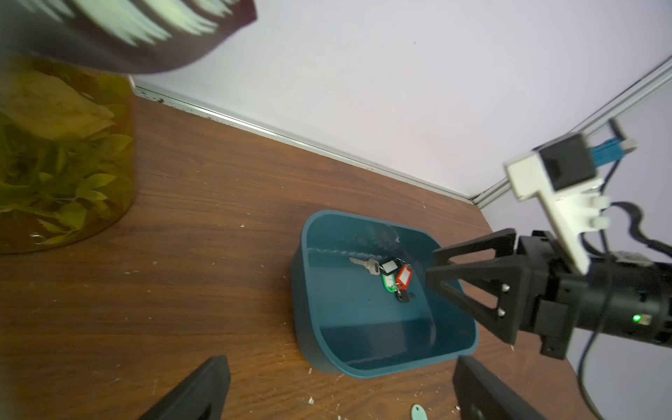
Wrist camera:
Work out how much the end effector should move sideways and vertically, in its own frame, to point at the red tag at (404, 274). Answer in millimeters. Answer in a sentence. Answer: You'd move 108mm to the right and 144mm down.
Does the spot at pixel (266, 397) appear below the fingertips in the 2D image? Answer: Yes.
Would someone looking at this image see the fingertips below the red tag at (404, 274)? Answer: Yes.
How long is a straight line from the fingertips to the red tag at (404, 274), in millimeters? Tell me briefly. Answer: approx 299mm
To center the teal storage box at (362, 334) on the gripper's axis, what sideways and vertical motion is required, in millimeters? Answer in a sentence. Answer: It's 33mm to the right and 156mm down.
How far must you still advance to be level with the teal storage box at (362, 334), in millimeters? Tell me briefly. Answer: Roughly 143mm ahead of the tips.
